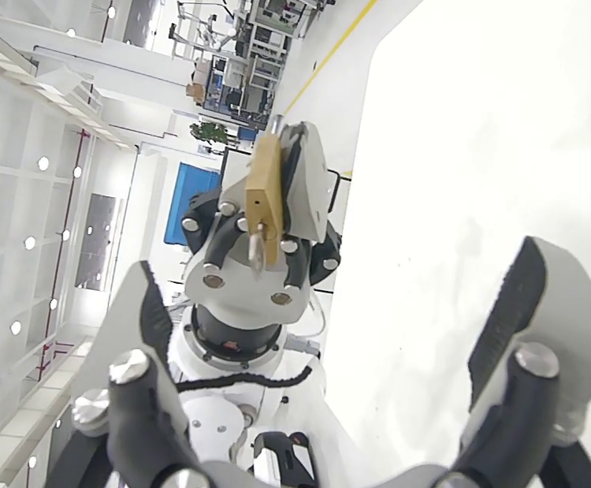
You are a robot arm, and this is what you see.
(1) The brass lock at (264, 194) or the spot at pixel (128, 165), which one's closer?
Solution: The brass lock at (264, 194).
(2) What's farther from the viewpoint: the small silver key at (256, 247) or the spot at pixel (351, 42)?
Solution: The spot at pixel (351, 42).
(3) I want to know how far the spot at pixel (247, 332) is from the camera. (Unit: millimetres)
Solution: About 236 millimetres.
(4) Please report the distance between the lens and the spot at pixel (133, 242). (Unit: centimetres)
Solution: About 597.7 centimetres.
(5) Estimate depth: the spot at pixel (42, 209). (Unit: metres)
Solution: About 5.429 metres.
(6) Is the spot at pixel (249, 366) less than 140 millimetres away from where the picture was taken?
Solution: Nope.
